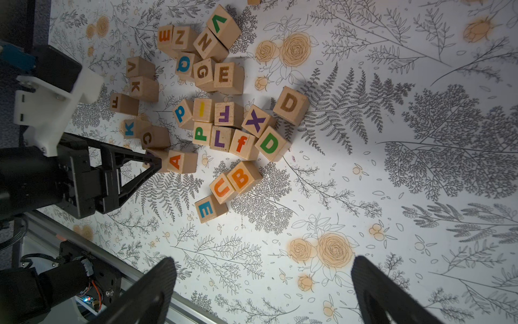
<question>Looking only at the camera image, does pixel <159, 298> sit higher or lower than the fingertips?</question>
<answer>lower</answer>
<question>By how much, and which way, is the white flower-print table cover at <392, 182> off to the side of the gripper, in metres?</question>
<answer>right: 0.142 metres</answer>
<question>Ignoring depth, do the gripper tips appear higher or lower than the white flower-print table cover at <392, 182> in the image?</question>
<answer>lower</answer>
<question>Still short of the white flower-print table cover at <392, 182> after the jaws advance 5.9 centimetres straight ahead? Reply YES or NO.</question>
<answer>YES</answer>
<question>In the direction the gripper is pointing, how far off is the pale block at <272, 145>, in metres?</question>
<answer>0.138 metres</answer>
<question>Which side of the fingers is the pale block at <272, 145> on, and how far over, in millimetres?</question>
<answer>right: 11 millimetres</answer>
